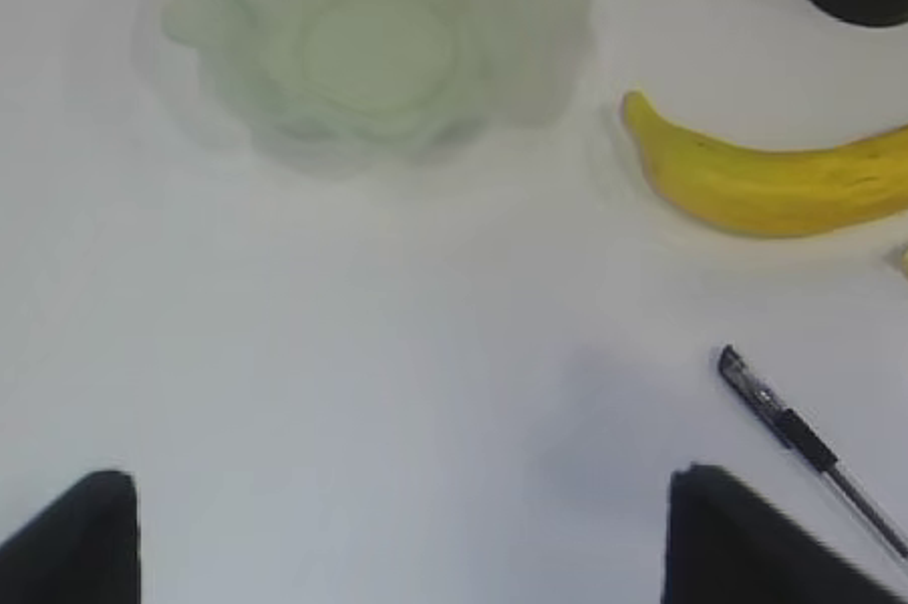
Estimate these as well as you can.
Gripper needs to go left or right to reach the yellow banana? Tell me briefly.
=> The yellow banana is positioned to the gripper's right.
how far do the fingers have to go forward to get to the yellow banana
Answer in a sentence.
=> The fingertips would come level with the yellow banana after a forward move of 359 mm.
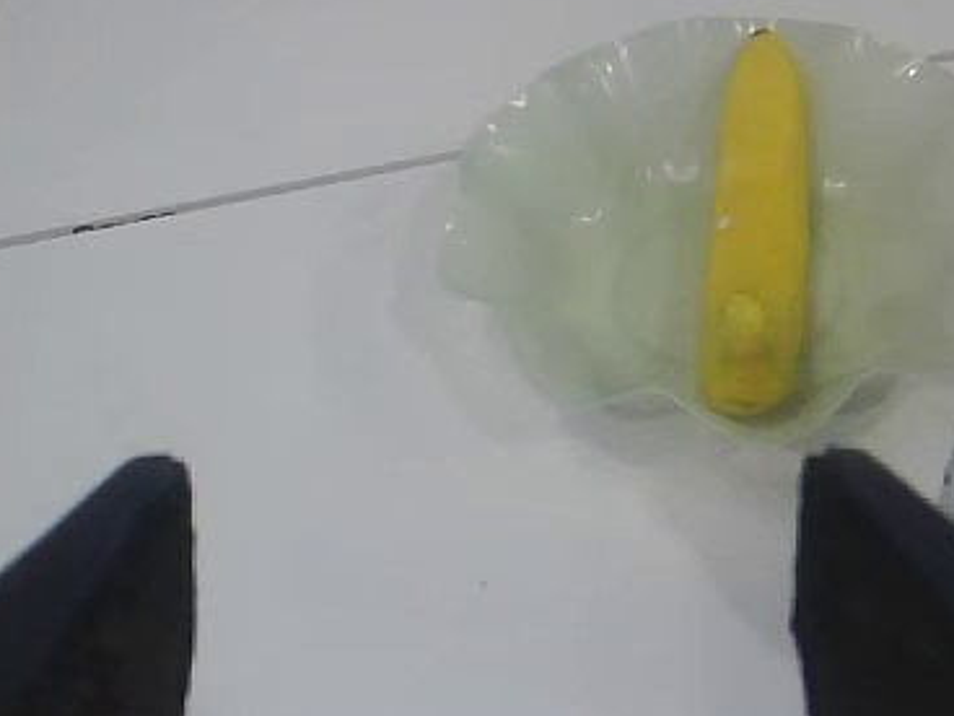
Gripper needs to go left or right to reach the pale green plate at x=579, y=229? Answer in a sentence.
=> The pale green plate is positioned to the gripper's right.
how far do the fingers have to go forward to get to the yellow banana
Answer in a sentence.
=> The fingertips would come level with the yellow banana after a forward move of 349 mm.
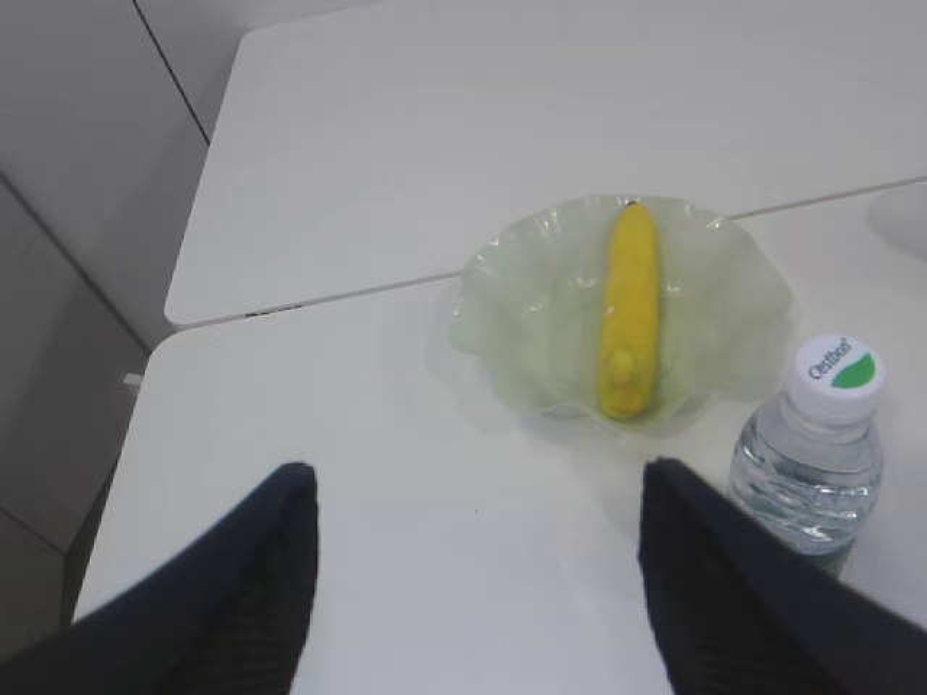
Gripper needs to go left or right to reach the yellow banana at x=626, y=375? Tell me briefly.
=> The yellow banana is positioned to the gripper's right.
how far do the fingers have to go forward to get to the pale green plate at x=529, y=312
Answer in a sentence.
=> The fingertips would come level with the pale green plate after a forward move of 406 mm.
